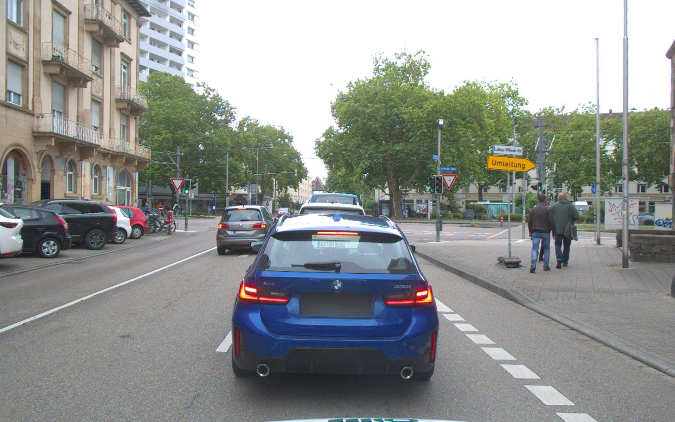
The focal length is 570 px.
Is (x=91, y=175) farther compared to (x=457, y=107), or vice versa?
(x=457, y=107)

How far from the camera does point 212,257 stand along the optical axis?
17.9 metres

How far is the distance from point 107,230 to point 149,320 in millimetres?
14299

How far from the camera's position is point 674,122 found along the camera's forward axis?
19.7m

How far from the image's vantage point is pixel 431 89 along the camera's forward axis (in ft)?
249

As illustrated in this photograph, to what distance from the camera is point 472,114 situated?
237 feet

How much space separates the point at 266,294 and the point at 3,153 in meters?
25.5

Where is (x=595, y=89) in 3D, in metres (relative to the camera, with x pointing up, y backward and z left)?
(4.50, -22.61, -10.04)

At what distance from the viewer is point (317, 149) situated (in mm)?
73800

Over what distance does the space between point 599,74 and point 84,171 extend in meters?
27.9

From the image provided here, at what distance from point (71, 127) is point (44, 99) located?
3.42 meters

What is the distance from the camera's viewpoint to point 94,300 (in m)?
9.54

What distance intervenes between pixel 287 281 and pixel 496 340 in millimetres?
3502

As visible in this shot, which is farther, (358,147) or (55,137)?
(358,147)

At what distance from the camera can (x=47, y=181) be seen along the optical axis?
1180 inches

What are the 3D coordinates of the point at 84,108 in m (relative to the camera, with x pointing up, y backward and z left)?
(5.64, -33.79, 15.37)

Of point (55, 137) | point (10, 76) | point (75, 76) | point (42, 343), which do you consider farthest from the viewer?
point (75, 76)

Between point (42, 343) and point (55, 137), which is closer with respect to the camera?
point (42, 343)

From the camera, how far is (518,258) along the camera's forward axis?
16.4 m

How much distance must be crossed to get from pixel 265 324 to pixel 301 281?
0.41 meters

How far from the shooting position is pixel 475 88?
74353mm

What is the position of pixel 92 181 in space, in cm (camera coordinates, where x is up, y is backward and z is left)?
(151, -3486, 1538)

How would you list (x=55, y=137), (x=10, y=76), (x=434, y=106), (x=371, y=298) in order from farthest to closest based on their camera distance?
(x=434, y=106)
(x=55, y=137)
(x=10, y=76)
(x=371, y=298)
